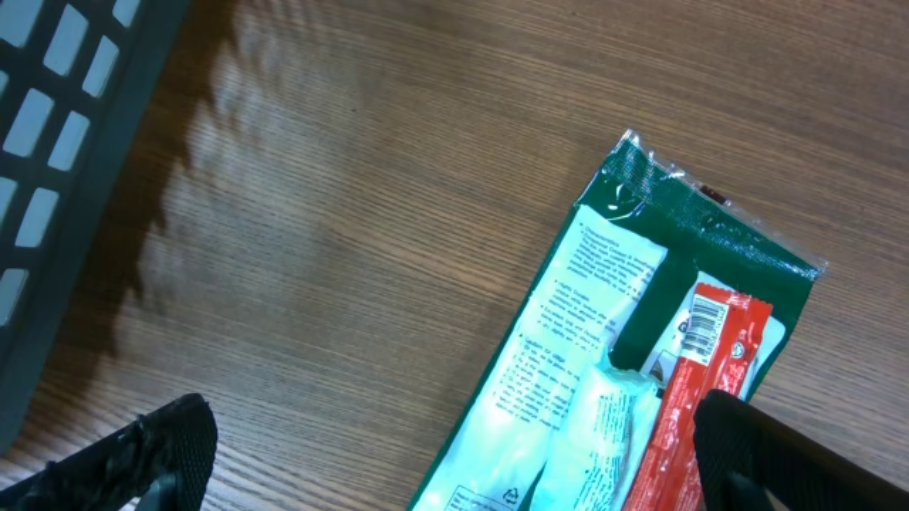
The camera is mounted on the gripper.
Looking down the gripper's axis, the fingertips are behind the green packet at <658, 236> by 6.1 in.
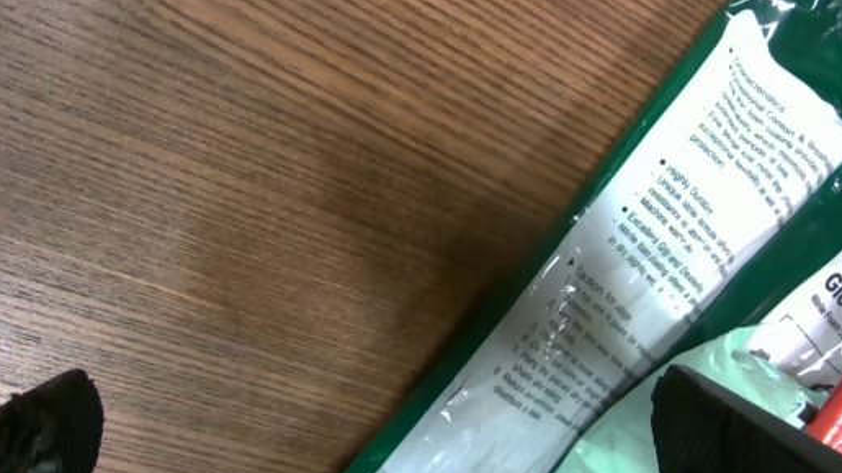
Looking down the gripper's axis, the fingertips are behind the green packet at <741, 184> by 2.2 in.
